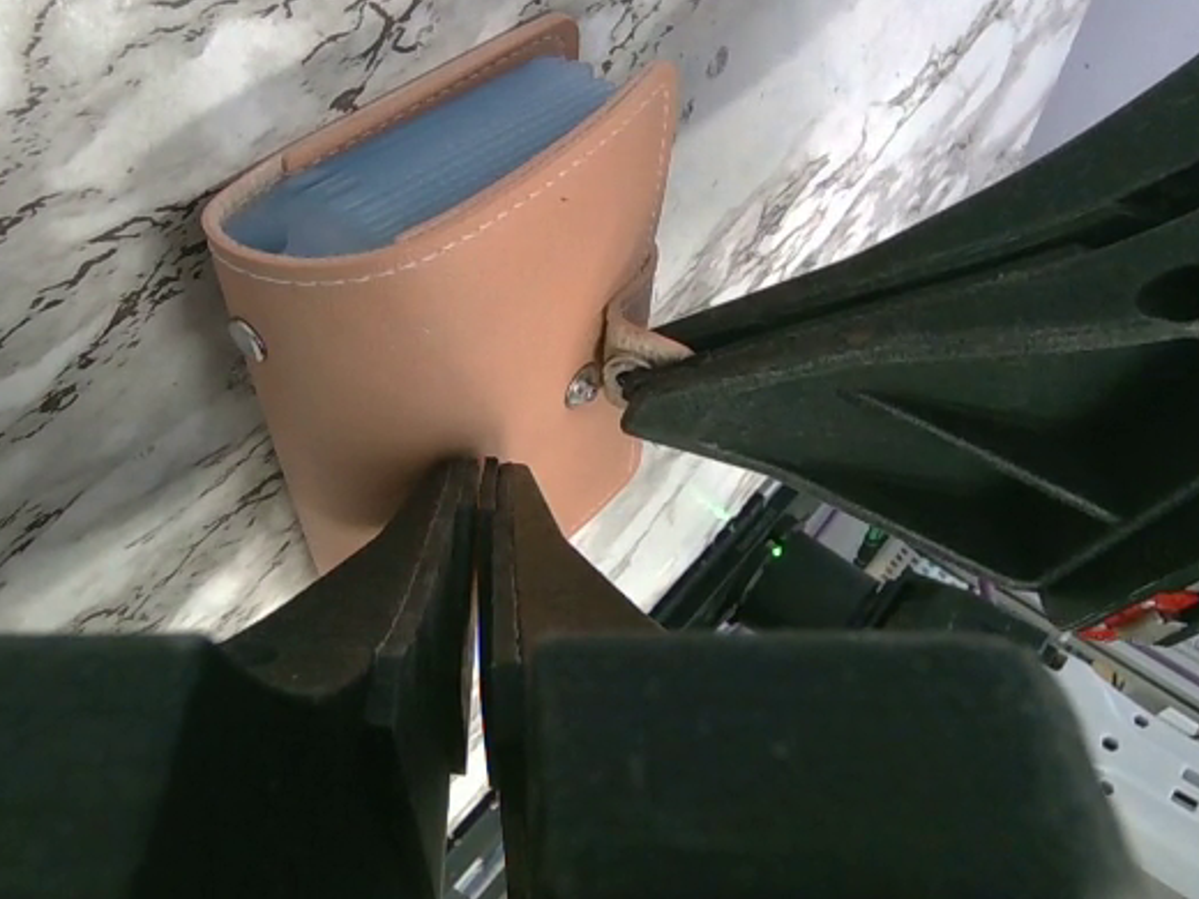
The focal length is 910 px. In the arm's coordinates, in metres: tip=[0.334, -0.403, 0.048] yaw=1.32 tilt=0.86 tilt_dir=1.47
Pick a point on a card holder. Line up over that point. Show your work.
Card holder: at (425, 349)
Where the gripper would land: (364, 399)
Error right in the picture ≈ -0.009 m, after correcting for the viewing angle (in raw pixels, the point is right of the landing spot)
Error up in the picture ≈ 0.035 m
Picture right, in the arm's axes = (cos(yaw), sin(yaw)) = (cos(1.32), sin(1.32)) = (0.248, 0.969)
Picture up, in the arm's axes = (-sin(yaw), cos(yaw)) = (-0.969, 0.248)
Move = error right * picture right + error up * picture up = -0.009 * (0.248, 0.969) + 0.035 * (-0.969, 0.248) = (-0.036, 0.000) m
Target = tip + move = (0.334, -0.403) + (-0.036, 0.000) = (0.298, -0.403) m
Distance to move = sqrt((-0.036)^2 + 0.000^2) = 0.036 m
Lined up before the move (within 0.02 m)? 0.036 >= 0.02, so no
